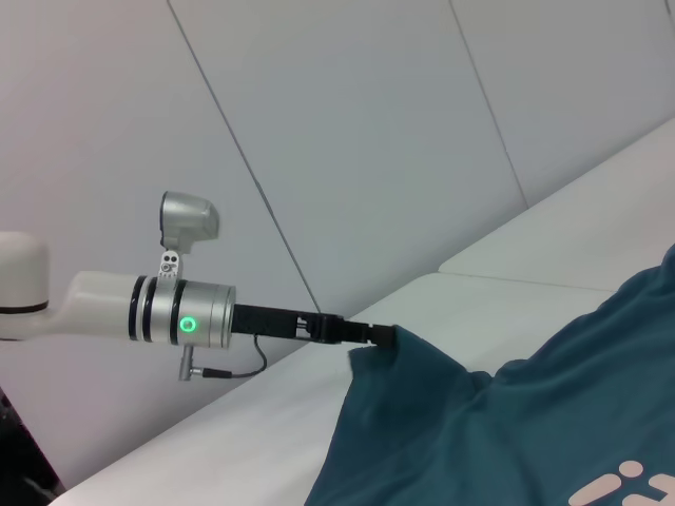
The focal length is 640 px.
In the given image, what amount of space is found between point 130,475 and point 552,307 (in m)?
0.509

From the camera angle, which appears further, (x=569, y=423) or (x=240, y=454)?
(x=240, y=454)

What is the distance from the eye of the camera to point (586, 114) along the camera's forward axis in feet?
3.476

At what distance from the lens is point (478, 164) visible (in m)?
1.001

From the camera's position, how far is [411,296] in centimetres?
88.2

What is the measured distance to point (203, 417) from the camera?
82.0cm

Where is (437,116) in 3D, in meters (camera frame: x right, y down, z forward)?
(0.141, -0.210, 0.964)

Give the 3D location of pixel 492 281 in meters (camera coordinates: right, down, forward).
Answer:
(0.185, 0.033, 0.799)

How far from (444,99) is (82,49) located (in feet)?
1.647

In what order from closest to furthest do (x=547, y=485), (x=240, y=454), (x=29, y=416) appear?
(x=547, y=485), (x=240, y=454), (x=29, y=416)

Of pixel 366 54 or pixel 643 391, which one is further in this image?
pixel 366 54

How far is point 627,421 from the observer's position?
43.9 cm

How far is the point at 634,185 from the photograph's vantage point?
893 millimetres

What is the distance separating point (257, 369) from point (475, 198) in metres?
0.426

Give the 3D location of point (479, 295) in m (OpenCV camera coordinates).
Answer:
(0.165, 0.048, 0.776)

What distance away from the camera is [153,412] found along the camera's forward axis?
0.863m

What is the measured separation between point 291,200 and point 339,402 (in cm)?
33.3

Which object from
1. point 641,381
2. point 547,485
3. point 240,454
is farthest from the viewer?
point 240,454

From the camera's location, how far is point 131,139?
813 mm

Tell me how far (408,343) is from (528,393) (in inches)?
4.27

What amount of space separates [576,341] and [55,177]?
62.2cm

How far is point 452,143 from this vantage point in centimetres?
98.1

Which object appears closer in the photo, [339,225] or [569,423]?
[569,423]
